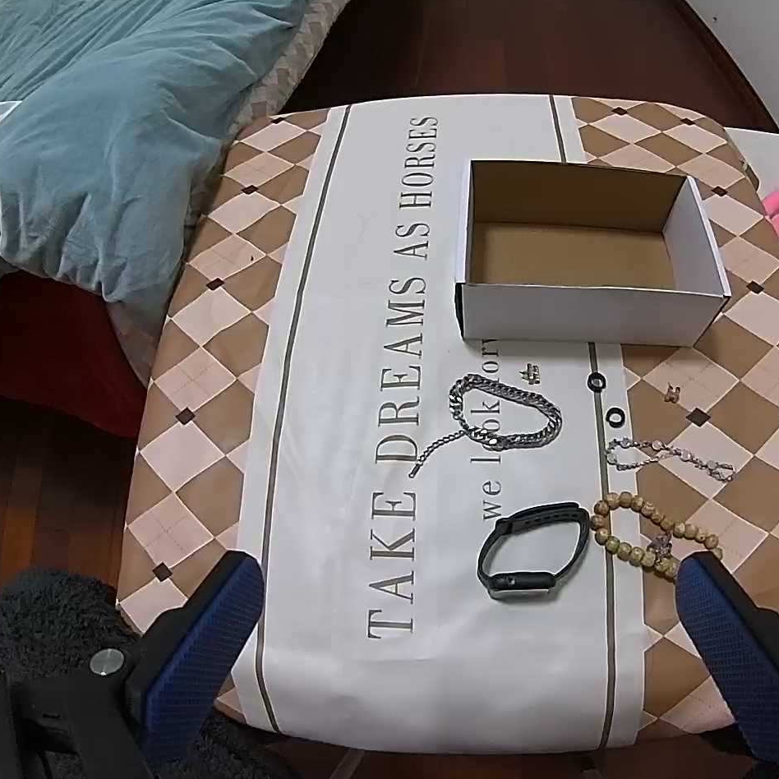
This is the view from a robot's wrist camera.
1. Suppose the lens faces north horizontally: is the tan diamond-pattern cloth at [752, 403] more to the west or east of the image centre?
east
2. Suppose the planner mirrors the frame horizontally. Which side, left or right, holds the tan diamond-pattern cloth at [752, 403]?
left
